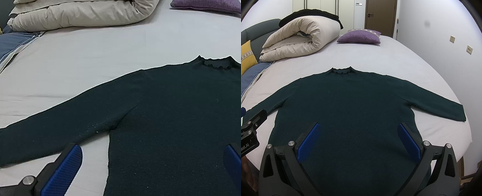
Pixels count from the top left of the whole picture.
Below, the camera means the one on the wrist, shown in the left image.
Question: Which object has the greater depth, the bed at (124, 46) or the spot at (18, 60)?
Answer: the spot at (18, 60)

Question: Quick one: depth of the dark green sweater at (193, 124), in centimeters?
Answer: 29.2 centimeters

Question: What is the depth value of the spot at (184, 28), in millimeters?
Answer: 635 millimeters

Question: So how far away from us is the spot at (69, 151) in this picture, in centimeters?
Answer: 10.7 centimeters

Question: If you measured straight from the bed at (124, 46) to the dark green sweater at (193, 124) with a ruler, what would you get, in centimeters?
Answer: 38.0 centimeters

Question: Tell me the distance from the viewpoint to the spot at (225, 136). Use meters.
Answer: 0.258 meters

